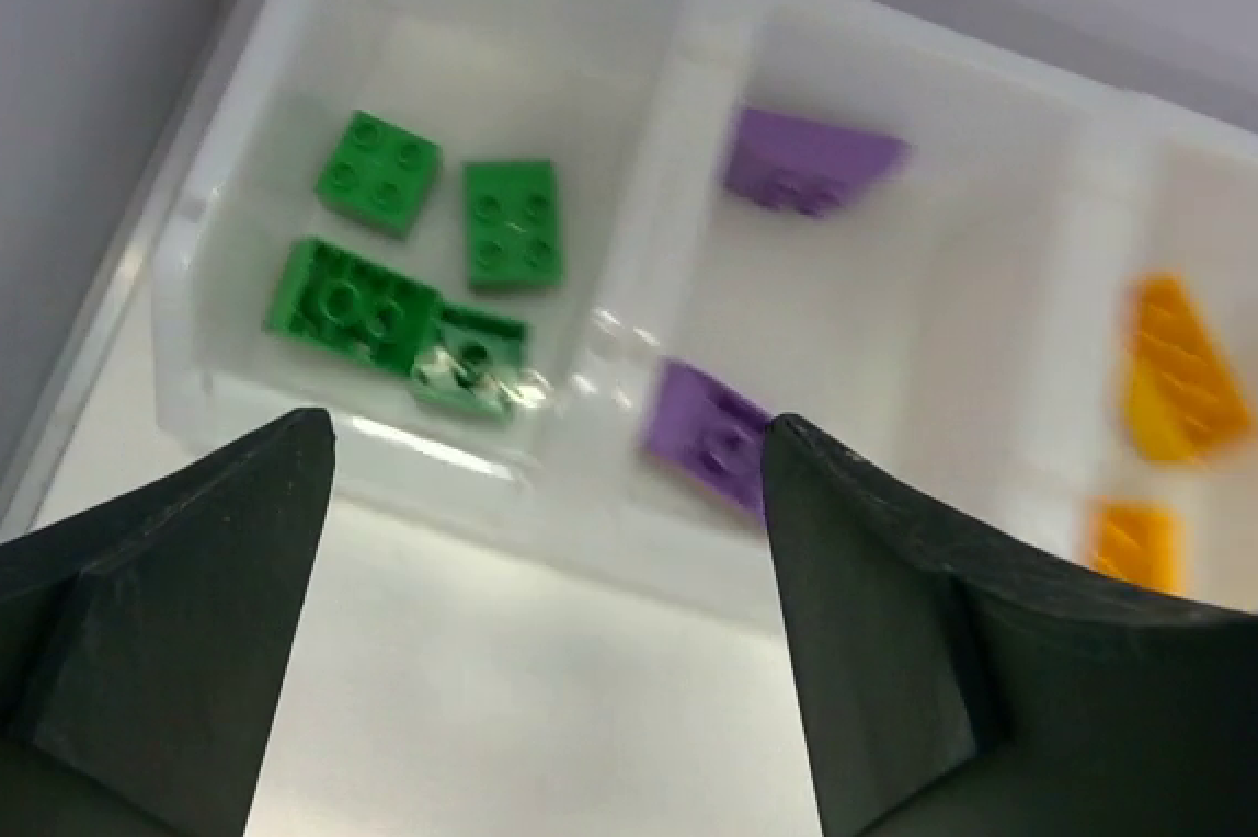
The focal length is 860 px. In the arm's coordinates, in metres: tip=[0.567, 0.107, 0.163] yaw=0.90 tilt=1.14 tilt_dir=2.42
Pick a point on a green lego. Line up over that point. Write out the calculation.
Green lego: at (472, 358)
Spot straight below the gripper: (510, 478)
Gap right in the picture ≈ -0.012 m
Gap up in the picture ≈ 0.039 m
Picture right, in the arm's axes = (cos(yaw), sin(yaw)) = (cos(0.90), sin(0.90)) = (0.622, 0.783)
Picture up, in the arm's axes = (-sin(yaw), cos(yaw)) = (-0.783, 0.622)
Move = gap right * picture right + gap up * picture up = -0.012 * (0.622, 0.783) + 0.039 * (-0.783, 0.622) = (-0.038, 0.015) m
Goal = tip + move = (0.567, 0.107) + (-0.038, 0.015) = (0.529, 0.122) m
Distance to move = sqrt((-0.038)^2 + 0.015^2) = 0.041 m
Already lined up (within 0.02 m)? 0.041 >= 0.02, so no
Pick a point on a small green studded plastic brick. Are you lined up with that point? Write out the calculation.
Small green studded plastic brick: at (378, 176)
Spot straight below the gripper: (510, 478)
Gap right in the picture ≈ -0.045 m
Gap up in the picture ≈ 0.101 m
Picture right, in the arm's axes = (cos(yaw), sin(yaw)) = (cos(0.90), sin(0.90)) = (0.622, 0.783)
Picture up, in the arm's axes = (-sin(yaw), cos(yaw)) = (-0.783, 0.622)
Move = gap right * picture right + gap up * picture up = -0.045 * (0.622, 0.783) + 0.101 * (-0.783, 0.622) = (-0.107, 0.028) m
Goal = tip + move = (0.567, 0.107) + (-0.107, 0.028) = (0.460, 0.135) m
Distance to move = sqrt((-0.107)^2 + 0.028^2) = 0.111 m
Lined up (within 0.02 m)? 0.111 >= 0.02, so no
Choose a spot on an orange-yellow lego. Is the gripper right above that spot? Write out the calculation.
Orange-yellow lego: at (1186, 408)
Spot straight below the gripper: (510, 478)
Gap right in the picture ≈ 0.228 m
Gap up in the picture ≈ 0.029 m
Picture right, in the arm's axes = (cos(yaw), sin(yaw)) = (cos(0.90), sin(0.90)) = (0.622, 0.783)
Picture up, in the arm's axes = (-sin(yaw), cos(yaw)) = (-0.783, 0.622)
Move = gap right * picture right + gap up * picture up = 0.228 * (0.622, 0.783) + 0.029 * (-0.783, 0.622) = (0.119, 0.197) m
Goal = tip + move = (0.567, 0.107) + (0.119, 0.197) = (0.686, 0.304) m
Distance to move = sqrt(0.119^2 + 0.197^2) = 0.230 m
Lined up (within 0.02 m)? 0.230 >= 0.02, so no
